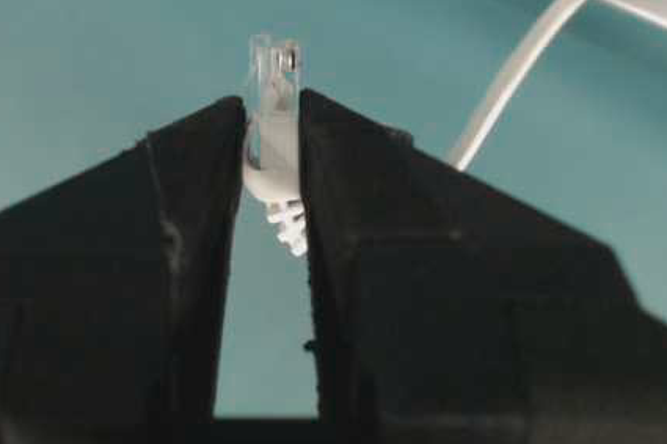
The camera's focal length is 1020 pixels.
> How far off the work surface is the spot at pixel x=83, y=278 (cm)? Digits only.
16.2
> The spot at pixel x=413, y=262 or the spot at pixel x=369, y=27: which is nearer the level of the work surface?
spot at pixel x=369, y=27
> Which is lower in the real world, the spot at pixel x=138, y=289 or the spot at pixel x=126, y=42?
spot at pixel x=126, y=42
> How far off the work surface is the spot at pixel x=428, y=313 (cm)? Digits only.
15.8
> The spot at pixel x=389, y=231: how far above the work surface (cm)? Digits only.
14.6
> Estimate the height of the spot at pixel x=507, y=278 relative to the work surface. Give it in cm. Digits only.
15.2
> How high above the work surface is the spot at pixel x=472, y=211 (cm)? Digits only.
14.1
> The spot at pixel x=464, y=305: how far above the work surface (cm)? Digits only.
15.6
